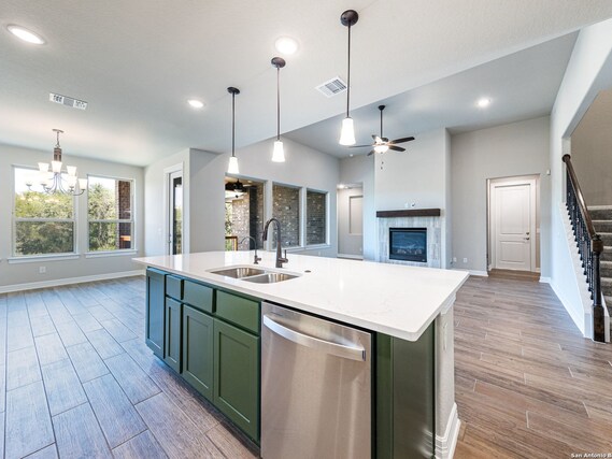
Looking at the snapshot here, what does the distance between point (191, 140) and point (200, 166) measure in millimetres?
621

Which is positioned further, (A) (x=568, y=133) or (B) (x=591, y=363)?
(A) (x=568, y=133)

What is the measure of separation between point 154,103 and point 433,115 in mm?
4678

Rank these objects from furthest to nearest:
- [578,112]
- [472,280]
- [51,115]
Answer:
[472,280]
[51,115]
[578,112]

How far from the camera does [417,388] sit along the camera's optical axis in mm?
1128

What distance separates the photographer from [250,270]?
2.28m

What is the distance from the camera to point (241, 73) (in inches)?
96.6

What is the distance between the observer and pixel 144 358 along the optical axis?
8.17 ft

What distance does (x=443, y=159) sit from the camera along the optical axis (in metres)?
5.58

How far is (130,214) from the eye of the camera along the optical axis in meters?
6.42

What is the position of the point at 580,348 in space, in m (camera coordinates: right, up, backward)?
(2.62, -1.14, -2.37)

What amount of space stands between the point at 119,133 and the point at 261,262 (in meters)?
3.53

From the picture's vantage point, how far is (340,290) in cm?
138

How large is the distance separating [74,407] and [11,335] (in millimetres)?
1998

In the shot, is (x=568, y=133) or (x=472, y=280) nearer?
(x=568, y=133)

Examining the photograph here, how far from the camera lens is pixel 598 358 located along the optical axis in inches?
86.5

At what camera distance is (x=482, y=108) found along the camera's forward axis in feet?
15.1

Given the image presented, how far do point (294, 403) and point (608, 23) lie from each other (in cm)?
361

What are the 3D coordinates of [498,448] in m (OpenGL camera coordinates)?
(1.05, -1.20, -1.38)

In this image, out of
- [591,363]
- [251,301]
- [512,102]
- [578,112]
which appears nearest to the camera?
[251,301]

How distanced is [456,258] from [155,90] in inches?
255

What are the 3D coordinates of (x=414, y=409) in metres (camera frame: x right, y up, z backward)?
(0.47, -0.76, -1.10)

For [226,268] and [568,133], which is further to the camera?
[568,133]
